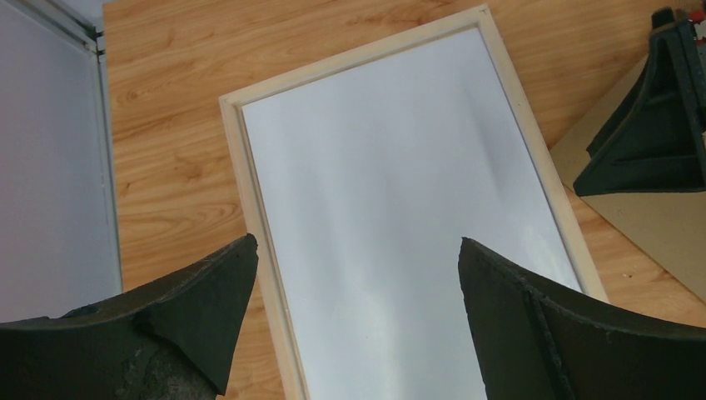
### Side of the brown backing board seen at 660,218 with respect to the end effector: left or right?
right

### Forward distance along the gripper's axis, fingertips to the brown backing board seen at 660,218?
137 millimetres

